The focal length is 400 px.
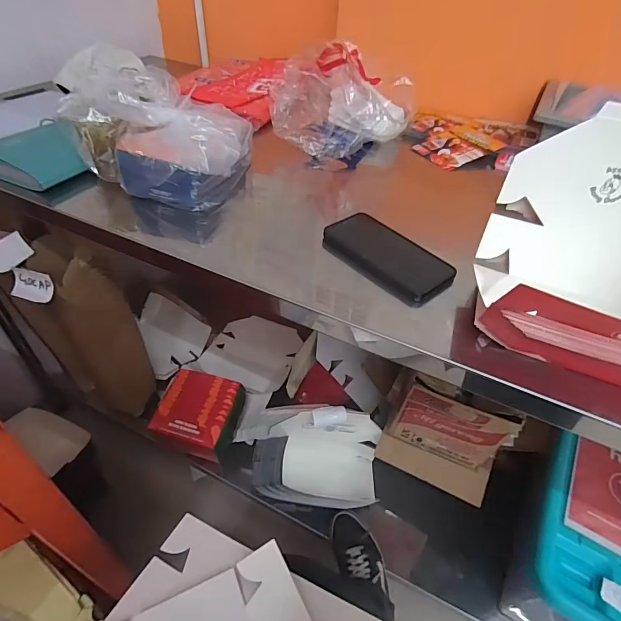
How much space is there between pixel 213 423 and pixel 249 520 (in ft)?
0.98

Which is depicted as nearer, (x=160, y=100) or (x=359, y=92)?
(x=160, y=100)

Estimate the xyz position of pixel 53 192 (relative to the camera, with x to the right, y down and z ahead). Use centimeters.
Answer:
(-36.3, -16.6, 56.7)

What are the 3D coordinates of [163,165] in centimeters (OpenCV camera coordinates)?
(-18.5, -18.2, 50.4)

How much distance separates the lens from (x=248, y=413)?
1114 mm

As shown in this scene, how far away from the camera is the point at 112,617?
16.70 inches

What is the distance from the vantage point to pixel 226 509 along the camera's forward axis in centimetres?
107.5

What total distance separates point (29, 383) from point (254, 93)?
1.03 meters

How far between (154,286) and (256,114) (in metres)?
0.69

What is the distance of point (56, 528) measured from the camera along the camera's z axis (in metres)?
0.45

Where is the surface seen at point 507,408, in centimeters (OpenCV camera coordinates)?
(33.0, 16.4, 67.0)

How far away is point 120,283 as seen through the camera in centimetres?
120.0

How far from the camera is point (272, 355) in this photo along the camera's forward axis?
4.110 ft

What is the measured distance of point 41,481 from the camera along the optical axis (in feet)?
1.35

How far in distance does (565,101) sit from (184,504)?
4.187ft

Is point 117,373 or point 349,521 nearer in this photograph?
point 349,521

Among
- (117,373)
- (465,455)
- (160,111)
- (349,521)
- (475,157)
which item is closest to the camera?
(160,111)

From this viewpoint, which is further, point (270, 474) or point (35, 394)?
point (35, 394)

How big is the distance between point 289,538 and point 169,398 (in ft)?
1.52

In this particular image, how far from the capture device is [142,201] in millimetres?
556

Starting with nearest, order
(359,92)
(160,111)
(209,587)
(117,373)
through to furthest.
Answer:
(209,587)
(160,111)
(359,92)
(117,373)

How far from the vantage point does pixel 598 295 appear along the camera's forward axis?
43.4cm

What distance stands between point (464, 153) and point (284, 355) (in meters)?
0.77
